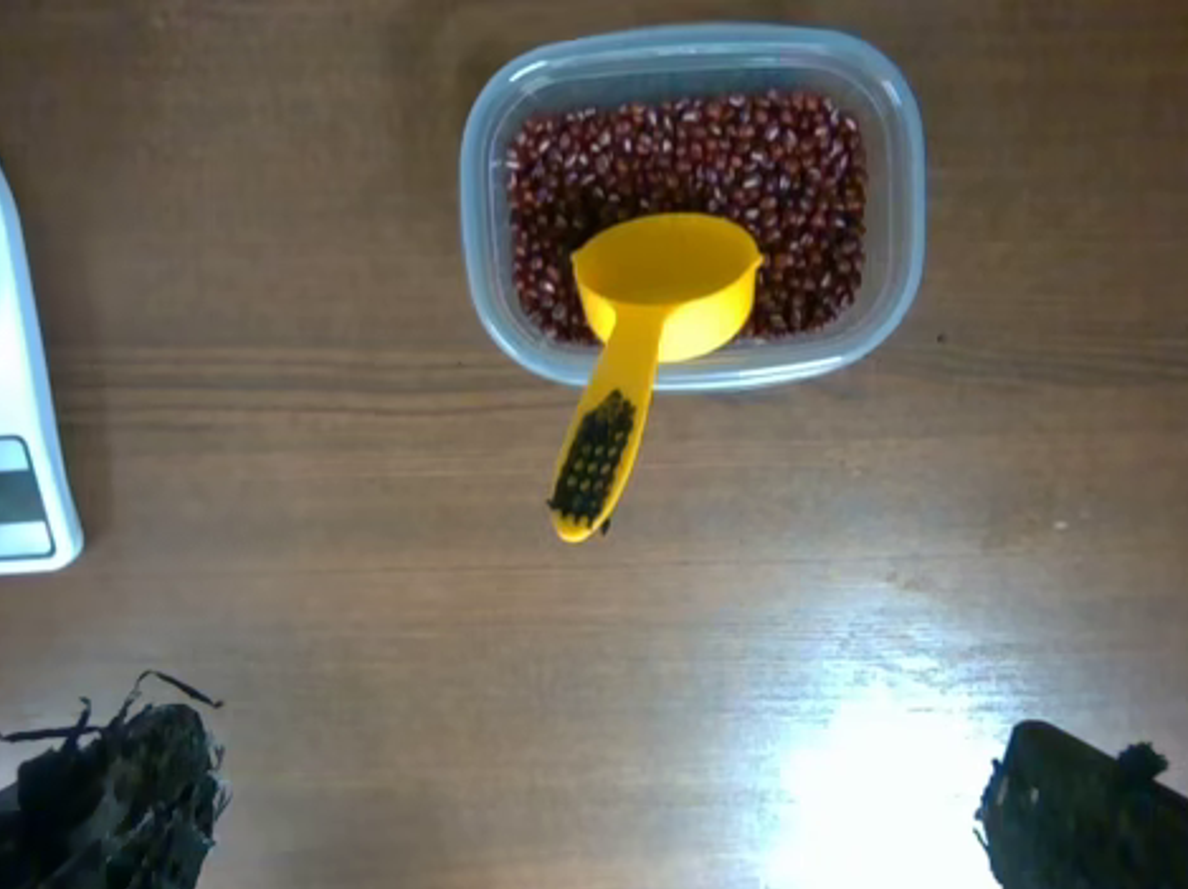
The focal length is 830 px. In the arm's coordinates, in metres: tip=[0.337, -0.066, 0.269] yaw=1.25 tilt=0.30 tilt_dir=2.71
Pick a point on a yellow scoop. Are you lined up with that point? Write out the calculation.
Yellow scoop: pixel (657, 287)
Going straight down, the gripper lands at: (597, 520)
Gap right in the picture: about 0.021 m
Gap up in the picture: about 0.067 m
Picture right, in the arm's axes = (cos(yaw), sin(yaw)) = (cos(1.25), sin(1.25)) = (0.315, 0.949)
Picture up, in the arm's axes = (-sin(yaw), cos(yaw)) = (-0.949, 0.315)
Move = gap right * picture right + gap up * picture up = 0.021 * (0.315, 0.949) + 0.067 * (-0.949, 0.315) = (-0.057, 0.041) m
Target = tip + move = (0.337, -0.066) + (-0.057, 0.041) = (0.280, -0.025) m
Length of the move = sqrt((-0.057)^2 + 0.041^2) = 0.070 m
Lined up (within 0.02 m)? 0.070 >= 0.02, so no
